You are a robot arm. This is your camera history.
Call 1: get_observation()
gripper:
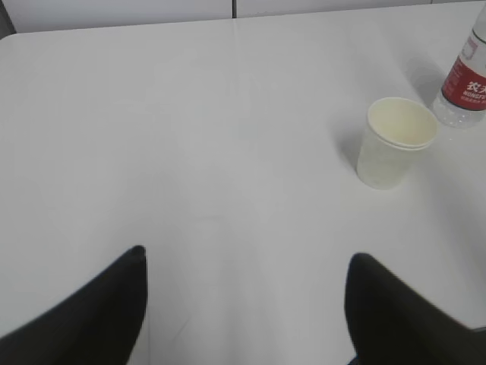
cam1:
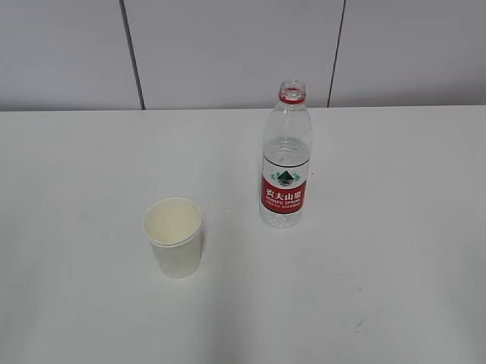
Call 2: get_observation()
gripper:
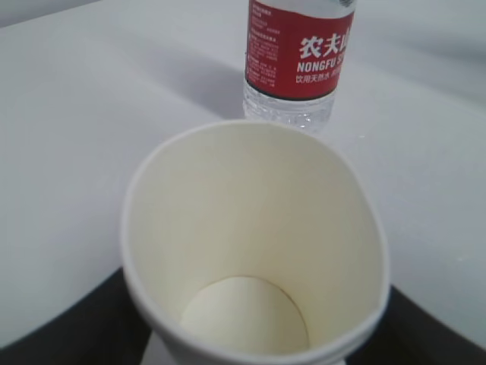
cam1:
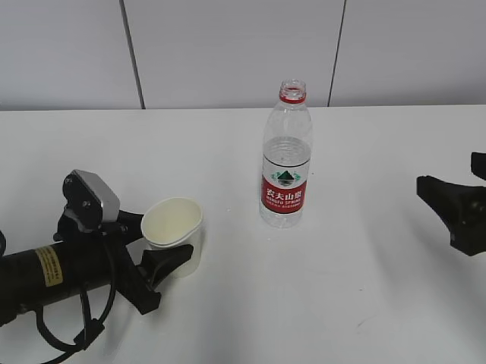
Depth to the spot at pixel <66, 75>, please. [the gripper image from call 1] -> 0.576 m
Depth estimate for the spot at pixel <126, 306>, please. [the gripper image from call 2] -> 0.091 m
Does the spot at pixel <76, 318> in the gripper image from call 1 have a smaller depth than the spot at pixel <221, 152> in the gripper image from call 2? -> Yep
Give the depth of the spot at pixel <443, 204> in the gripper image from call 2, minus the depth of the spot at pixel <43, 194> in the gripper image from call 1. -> -0.210 m
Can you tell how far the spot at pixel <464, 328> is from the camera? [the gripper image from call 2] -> 0.159 m
